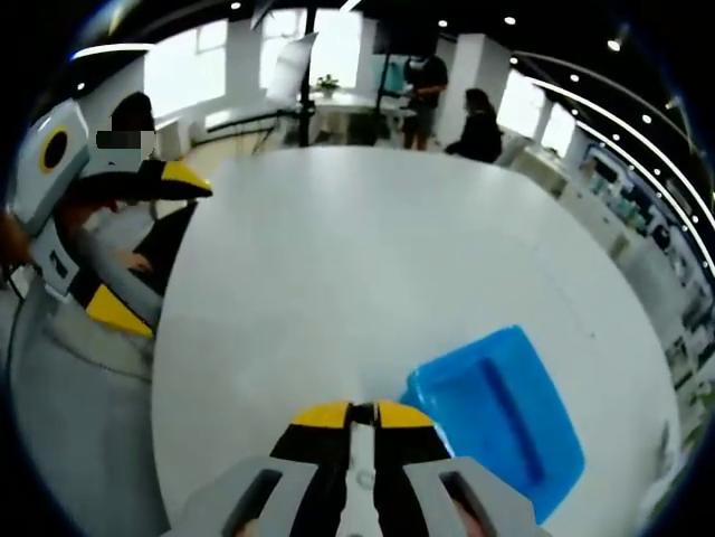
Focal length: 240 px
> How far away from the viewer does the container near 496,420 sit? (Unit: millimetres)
about 168 mm
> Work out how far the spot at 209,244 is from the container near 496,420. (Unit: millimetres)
about 396 mm
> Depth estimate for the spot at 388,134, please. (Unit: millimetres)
about 1865 mm
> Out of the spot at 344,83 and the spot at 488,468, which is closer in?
the spot at 488,468
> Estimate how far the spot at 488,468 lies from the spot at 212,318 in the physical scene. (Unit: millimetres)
about 300 mm
